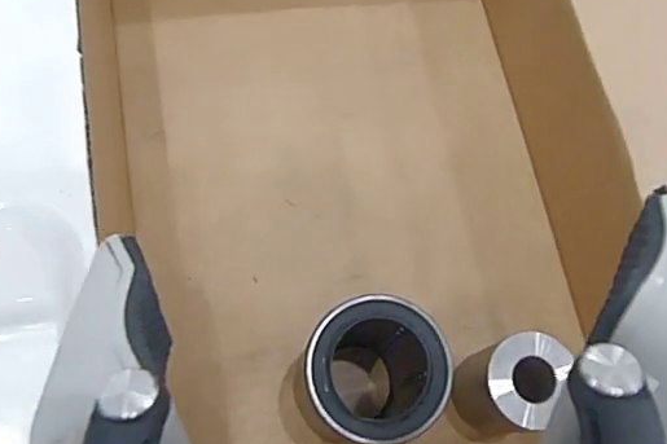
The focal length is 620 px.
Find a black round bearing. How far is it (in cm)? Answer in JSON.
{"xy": [384, 338], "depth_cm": 23.8}
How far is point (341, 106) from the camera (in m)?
0.318
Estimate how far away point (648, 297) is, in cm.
9.4
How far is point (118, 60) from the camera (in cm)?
30.2
